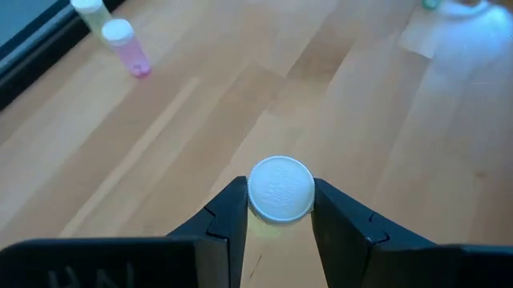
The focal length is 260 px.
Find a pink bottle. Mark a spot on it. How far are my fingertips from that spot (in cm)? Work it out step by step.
Where the fingertips would meet: at (282, 191), depth ~ 11.0 cm
Pink bottle: at (118, 34), depth ~ 24.7 cm
Forward = object depth - fingertip depth = 24.7 - 11.0 = 13.7 cm
Right of the fingertips ~ -14.5 cm
Down from the fingertips ~ -12.7 cm
Total distance = sqrt(forward**2 + right**2 + down**2) = sqrt(13.7**2 + (-14.5)**2 + (-12.7)**2) = 23.6 cm
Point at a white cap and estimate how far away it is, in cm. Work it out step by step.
Pixel: (280, 181)
Edge pixels: (281, 156), (281, 223)
Apparent size = 223 - 156 = 67 px
Real size ~ 2.6 cm
Distance from the camera = focal length * real size / apparent size = 260 * 2.6 / 67 = 10.1 cm
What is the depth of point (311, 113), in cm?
28.9
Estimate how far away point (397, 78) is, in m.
0.309
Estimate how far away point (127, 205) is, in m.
0.248
